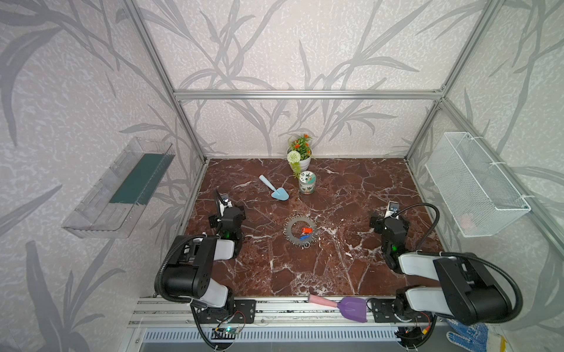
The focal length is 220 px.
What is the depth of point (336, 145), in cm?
123.3
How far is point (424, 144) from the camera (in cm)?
115.9
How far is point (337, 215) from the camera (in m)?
1.007
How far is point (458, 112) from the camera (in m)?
0.897
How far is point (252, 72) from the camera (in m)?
0.916
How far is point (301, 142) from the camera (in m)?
1.072
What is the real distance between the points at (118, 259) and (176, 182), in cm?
41.5
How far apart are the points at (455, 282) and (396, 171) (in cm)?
80.9
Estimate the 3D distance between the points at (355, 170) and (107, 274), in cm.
109.4
